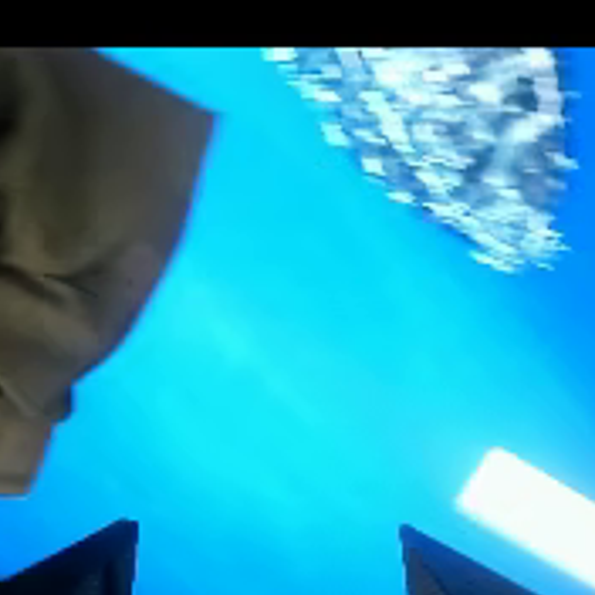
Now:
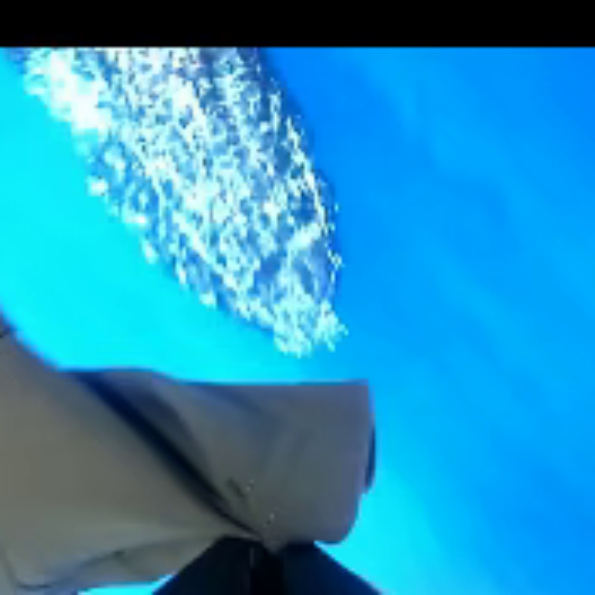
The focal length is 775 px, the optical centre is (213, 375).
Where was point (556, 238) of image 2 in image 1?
out of view
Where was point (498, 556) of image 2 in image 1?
out of view
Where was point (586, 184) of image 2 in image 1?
out of view
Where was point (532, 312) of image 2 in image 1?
out of view
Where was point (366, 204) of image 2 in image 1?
out of view
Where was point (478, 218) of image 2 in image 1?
out of view
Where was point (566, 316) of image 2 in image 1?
out of view
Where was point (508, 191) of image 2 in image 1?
out of view
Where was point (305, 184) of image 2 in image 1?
out of view
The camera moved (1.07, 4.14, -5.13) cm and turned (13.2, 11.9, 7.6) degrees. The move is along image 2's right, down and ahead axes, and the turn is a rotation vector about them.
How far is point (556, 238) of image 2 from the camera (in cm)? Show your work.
Match in image 1: out of view, so can't triangulate
Depth ≈ 50.0 cm
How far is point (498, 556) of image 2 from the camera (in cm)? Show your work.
Match in image 1: out of view, so can't triangulate
Depth ≈ 49.3 cm
